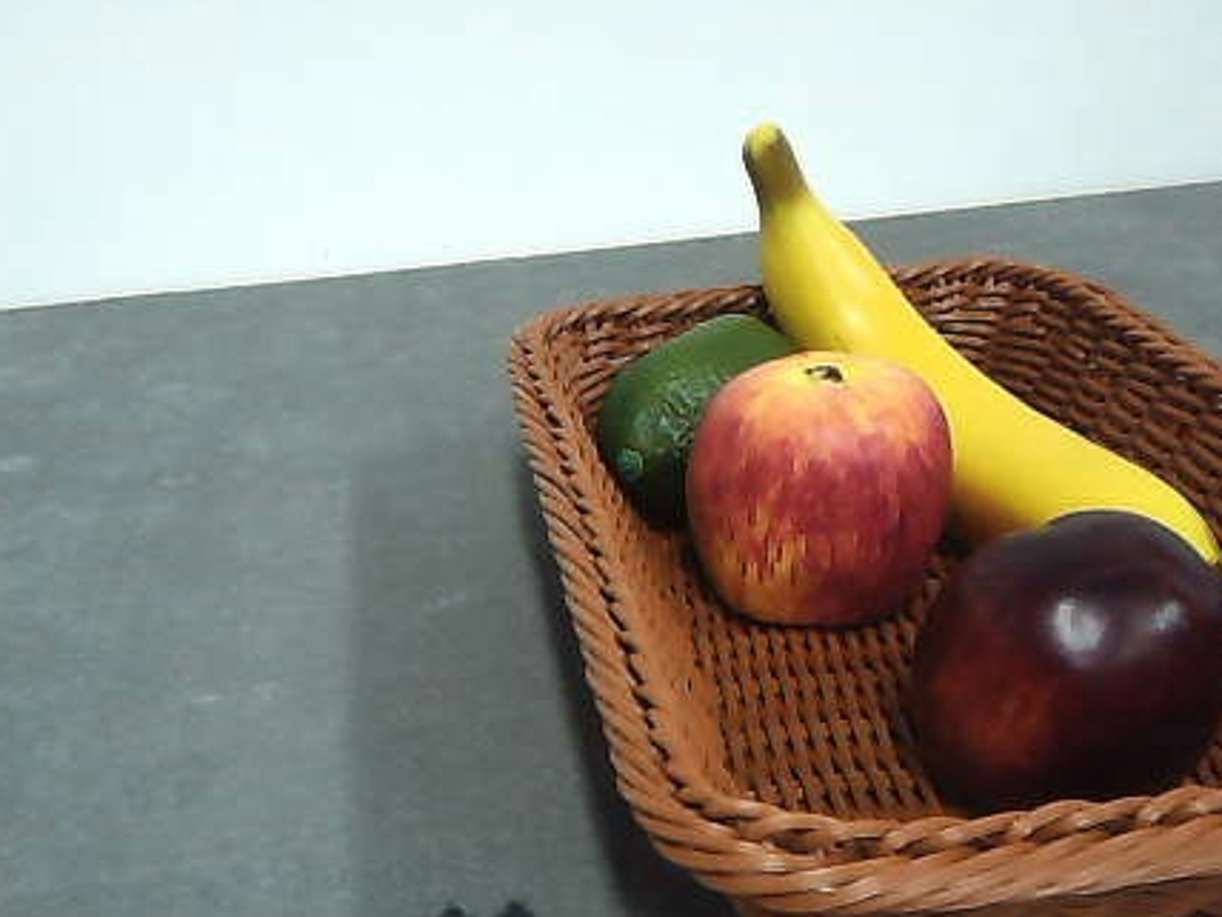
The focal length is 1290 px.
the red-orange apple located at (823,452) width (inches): 2.6
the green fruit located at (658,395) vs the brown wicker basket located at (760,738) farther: green fruit
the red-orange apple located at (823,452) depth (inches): 12.7
